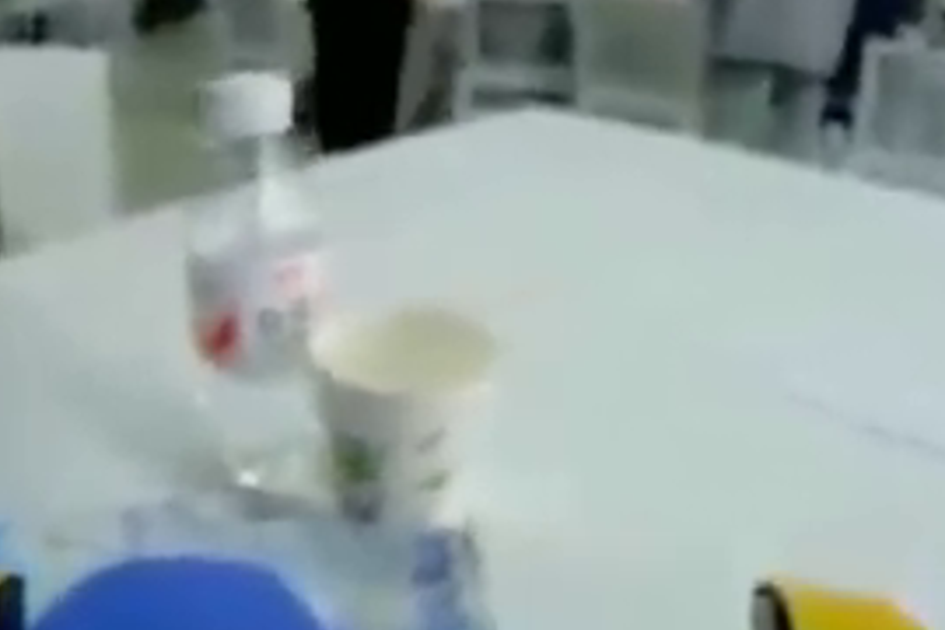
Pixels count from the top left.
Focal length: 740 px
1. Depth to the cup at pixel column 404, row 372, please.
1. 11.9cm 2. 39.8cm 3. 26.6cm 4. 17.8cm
3. 26.6cm
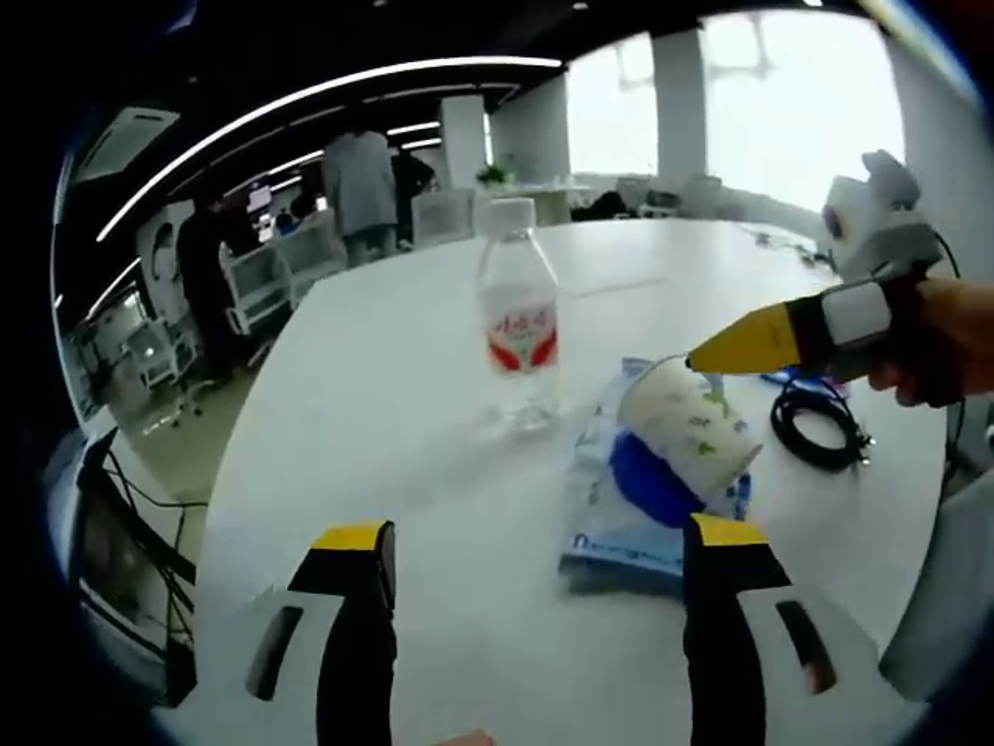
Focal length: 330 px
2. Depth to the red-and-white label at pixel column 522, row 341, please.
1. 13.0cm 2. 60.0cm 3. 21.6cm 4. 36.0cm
3. 21.6cm
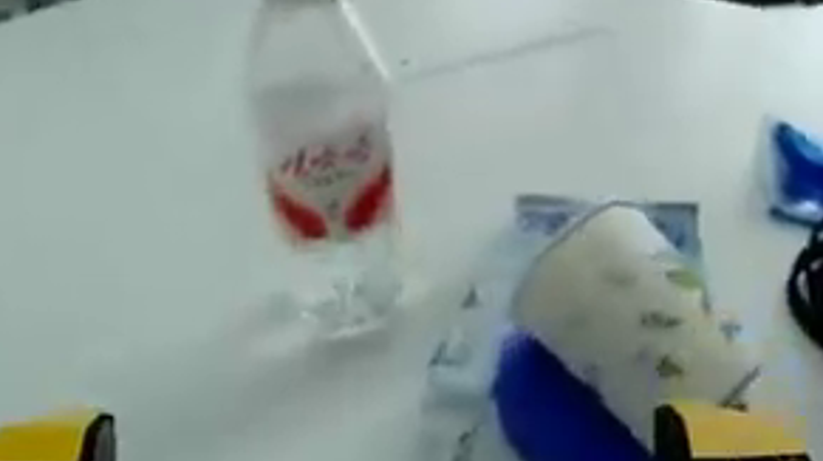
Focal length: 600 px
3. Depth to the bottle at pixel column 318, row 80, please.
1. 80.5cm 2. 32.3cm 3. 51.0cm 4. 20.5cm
4. 20.5cm
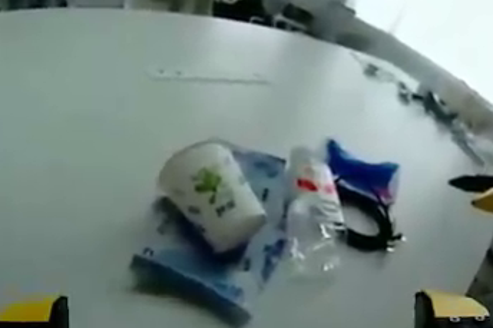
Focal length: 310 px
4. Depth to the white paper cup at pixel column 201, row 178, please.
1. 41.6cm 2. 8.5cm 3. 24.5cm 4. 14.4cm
3. 24.5cm
